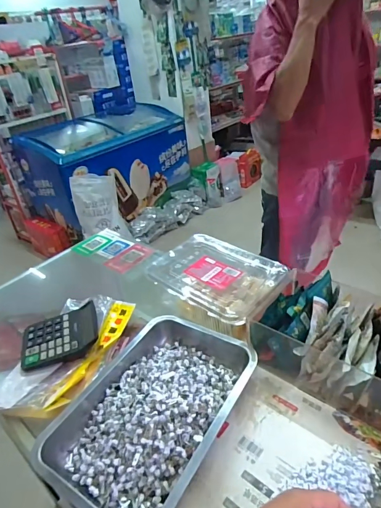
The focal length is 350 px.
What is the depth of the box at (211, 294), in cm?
69.7
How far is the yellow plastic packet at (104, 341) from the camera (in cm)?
64.1
